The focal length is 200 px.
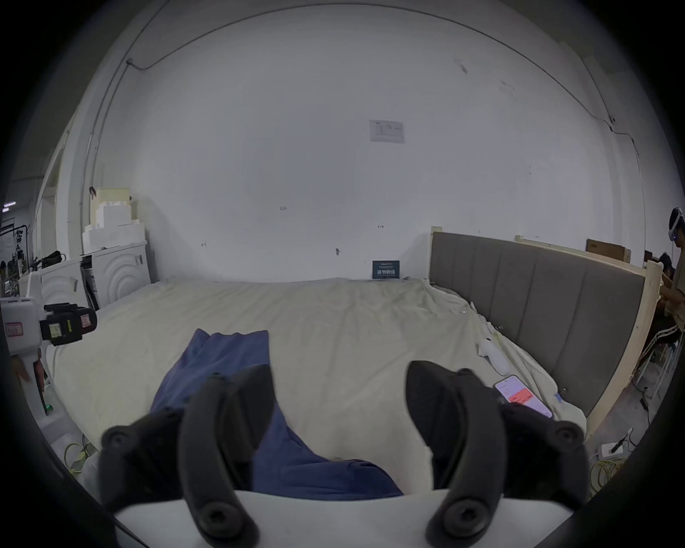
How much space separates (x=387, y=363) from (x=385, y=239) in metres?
0.903

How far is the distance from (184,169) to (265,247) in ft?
3.132

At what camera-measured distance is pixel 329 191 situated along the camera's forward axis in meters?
1.174

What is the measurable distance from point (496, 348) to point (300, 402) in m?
0.494

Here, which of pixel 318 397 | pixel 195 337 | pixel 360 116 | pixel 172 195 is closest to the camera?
pixel 318 397

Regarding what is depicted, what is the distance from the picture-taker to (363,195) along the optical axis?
117.9 cm

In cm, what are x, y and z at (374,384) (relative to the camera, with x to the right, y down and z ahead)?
(7.2, 24.5, 40.9)

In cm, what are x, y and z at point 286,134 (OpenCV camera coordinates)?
(-36.0, -90.4, 107.4)

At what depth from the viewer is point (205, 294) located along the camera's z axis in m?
0.955

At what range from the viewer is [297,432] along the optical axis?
28.7cm

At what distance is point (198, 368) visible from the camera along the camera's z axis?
0.405m

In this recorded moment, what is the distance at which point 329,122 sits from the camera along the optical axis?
1056mm

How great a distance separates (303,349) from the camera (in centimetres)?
54.2

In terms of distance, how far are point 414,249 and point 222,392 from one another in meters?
1.312

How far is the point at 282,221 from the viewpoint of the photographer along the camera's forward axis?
121.7cm

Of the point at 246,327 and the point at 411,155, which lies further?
the point at 411,155

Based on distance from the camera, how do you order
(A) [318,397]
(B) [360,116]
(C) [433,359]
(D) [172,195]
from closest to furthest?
1. (A) [318,397]
2. (C) [433,359]
3. (B) [360,116]
4. (D) [172,195]

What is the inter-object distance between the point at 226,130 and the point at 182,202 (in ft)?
2.081

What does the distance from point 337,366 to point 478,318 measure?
492 millimetres

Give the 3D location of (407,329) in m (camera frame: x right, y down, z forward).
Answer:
(0.210, 0.176, 0.617)

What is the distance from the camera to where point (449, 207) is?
3.879 ft

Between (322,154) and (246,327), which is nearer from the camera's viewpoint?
(246,327)

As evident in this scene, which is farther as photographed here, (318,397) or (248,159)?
(248,159)
